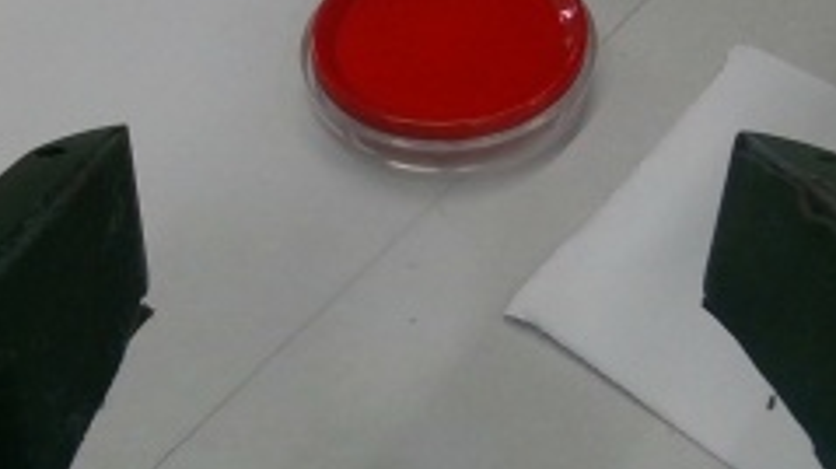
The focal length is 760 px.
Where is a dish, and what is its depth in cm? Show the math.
Location: (449, 43)
Endpoints: (306, 54), (592, 54)
Apparent span = 592 − 306 = 286 px
Real span ≈ 7.6 cm
Distance = focal length × real span ÷ apparent span = 760 × 7.6 ÷ 286 = 20.2 cm
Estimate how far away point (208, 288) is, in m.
0.187
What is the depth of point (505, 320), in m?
0.175
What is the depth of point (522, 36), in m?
0.207
